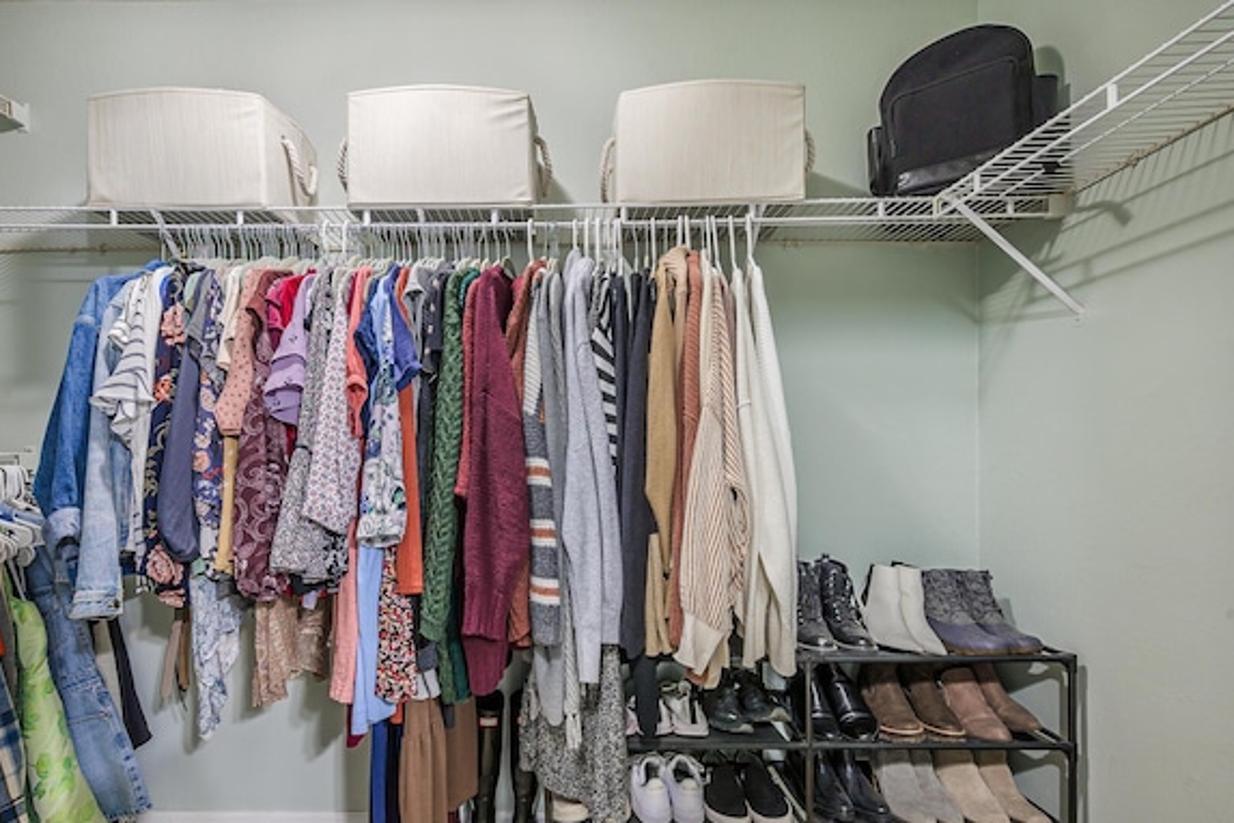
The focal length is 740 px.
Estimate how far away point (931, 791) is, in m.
1.50
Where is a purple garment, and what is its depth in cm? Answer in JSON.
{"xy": [257, 468], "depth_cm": 129.5}
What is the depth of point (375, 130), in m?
1.44
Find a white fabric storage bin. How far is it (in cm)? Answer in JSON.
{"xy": [197, 151], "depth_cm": 146.8}
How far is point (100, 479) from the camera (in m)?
1.33
